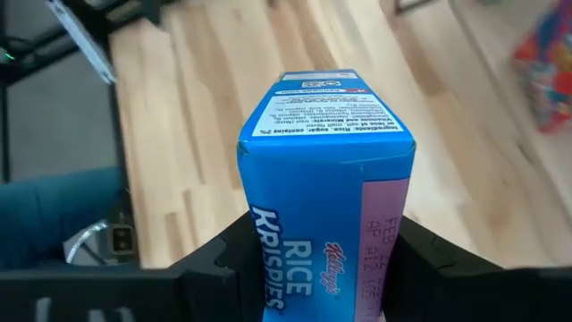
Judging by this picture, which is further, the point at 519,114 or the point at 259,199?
the point at 519,114

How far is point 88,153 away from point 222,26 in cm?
151.2

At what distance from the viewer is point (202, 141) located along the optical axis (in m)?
0.490

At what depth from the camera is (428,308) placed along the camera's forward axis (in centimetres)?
6.4

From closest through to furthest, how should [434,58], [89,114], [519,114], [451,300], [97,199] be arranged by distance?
[451,300]
[519,114]
[434,58]
[97,199]
[89,114]

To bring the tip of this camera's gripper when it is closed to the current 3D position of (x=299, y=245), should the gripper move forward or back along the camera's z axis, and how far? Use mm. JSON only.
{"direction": "back", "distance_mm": 35}

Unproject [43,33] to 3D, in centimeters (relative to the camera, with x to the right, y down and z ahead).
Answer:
(-54.6, -28.8, 63.3)

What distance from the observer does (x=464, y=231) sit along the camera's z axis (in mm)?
361

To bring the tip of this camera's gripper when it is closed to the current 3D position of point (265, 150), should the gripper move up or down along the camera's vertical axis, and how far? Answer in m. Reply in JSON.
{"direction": "up", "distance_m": 0.021}

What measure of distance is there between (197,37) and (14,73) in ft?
1.438

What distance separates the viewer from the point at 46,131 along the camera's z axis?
1.747 m

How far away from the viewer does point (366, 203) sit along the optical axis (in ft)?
0.221

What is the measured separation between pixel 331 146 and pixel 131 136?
0.562 meters

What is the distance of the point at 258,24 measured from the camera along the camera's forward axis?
509 millimetres

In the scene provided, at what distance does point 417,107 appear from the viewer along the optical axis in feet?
1.338

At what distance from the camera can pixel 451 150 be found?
384 mm

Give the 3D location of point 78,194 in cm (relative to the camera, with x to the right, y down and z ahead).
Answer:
(-56.9, 8.5, 77.0)

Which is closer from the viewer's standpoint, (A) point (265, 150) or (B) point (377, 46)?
(A) point (265, 150)

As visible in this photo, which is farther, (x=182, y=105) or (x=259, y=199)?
(x=182, y=105)

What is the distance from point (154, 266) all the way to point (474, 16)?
0.620 meters

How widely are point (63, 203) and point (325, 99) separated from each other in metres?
0.903

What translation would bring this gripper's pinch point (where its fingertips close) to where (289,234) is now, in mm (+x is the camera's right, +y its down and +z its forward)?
(-10, -1, -37)

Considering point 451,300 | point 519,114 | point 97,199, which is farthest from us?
point 97,199

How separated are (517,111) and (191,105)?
0.492 metres

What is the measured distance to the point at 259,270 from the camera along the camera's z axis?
81mm

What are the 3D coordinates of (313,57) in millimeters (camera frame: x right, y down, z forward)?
(40, -172, 468)

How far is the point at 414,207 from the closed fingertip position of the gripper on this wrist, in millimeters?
318
